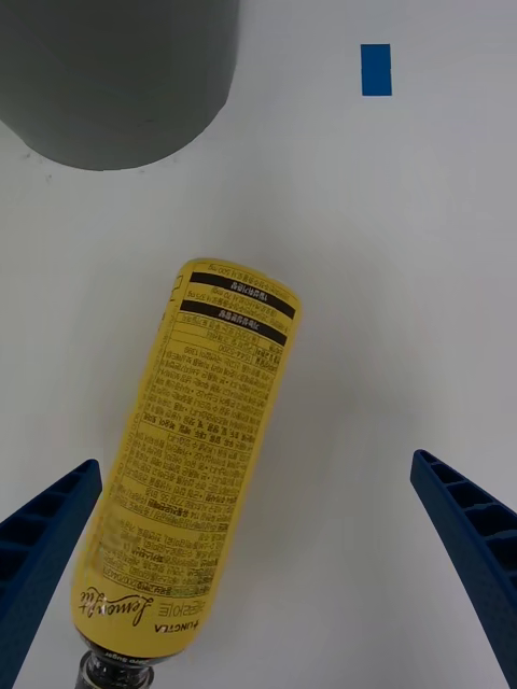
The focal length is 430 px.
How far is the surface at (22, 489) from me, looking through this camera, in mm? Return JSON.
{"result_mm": 226}

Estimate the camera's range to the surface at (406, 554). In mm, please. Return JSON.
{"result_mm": 220}

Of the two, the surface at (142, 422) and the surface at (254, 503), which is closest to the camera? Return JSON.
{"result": "surface at (142, 422)"}

